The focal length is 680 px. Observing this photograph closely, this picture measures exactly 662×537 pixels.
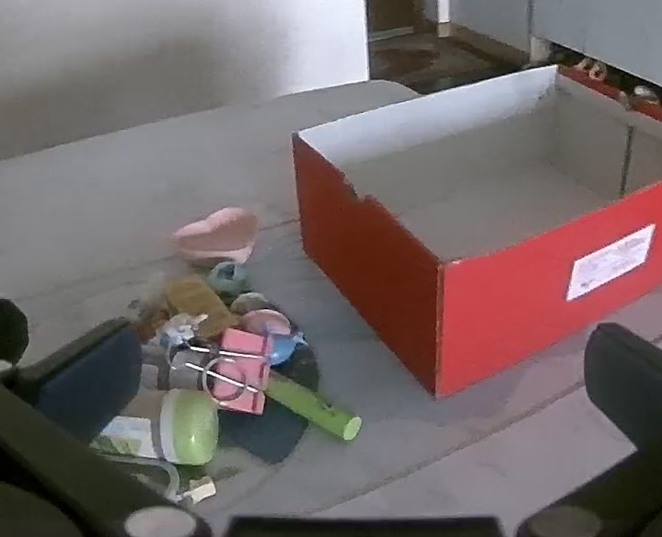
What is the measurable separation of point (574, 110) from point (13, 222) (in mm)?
504

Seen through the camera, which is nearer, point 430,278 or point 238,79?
point 430,278

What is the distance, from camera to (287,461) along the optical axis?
1.174 feet

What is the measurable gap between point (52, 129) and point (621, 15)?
1.700m

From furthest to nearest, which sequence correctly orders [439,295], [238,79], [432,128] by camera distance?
[238,79]
[432,128]
[439,295]

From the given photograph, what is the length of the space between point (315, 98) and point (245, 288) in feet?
1.076

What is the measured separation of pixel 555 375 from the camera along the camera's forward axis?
1.283 ft

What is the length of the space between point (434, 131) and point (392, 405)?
8.87 inches

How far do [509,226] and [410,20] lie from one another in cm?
252.9

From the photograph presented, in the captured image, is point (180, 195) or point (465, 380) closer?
point (465, 380)

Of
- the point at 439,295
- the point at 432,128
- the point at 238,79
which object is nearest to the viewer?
the point at 439,295

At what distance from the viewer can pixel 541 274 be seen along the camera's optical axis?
0.375 meters

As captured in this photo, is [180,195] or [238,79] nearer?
[180,195]

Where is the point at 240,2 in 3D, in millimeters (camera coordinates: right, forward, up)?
(-181, 1253, 516)

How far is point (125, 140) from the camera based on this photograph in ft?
2.248

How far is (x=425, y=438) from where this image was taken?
363mm

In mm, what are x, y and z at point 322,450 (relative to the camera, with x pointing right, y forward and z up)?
(-5, 362, -99)

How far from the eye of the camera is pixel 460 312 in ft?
1.176

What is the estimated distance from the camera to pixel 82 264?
1.682ft

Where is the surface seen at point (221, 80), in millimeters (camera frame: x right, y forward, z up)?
(-223, 1323, 374)

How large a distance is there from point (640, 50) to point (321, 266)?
184.1cm

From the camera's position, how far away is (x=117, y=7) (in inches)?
46.53

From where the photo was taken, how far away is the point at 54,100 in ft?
4.039
